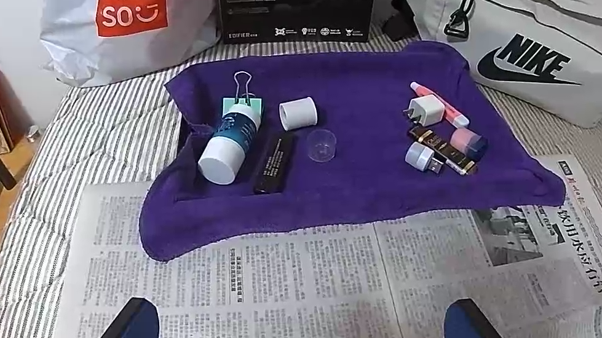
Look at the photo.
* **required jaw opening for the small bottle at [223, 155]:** 3.5 cm
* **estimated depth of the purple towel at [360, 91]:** 42.9 cm
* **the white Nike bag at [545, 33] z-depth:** 36.8 cm
